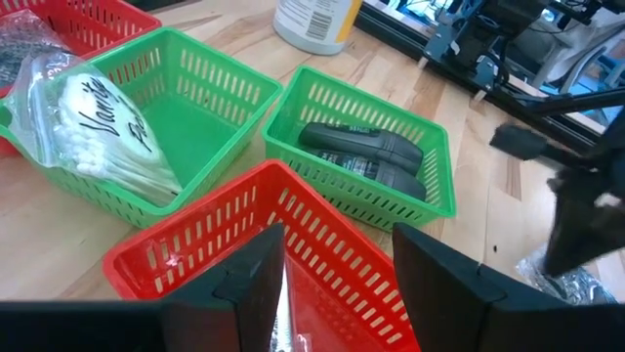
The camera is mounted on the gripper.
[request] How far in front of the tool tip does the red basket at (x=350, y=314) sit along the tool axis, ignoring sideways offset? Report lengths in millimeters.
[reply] 73 millimeters
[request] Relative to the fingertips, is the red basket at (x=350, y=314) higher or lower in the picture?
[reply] lower
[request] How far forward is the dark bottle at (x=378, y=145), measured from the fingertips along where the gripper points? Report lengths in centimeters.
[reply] 17.5 centimeters
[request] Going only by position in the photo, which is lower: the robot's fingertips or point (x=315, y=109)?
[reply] the robot's fingertips
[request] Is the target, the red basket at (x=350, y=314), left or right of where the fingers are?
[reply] right
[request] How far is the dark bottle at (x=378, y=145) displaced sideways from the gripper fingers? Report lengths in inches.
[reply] right 1.8 inches
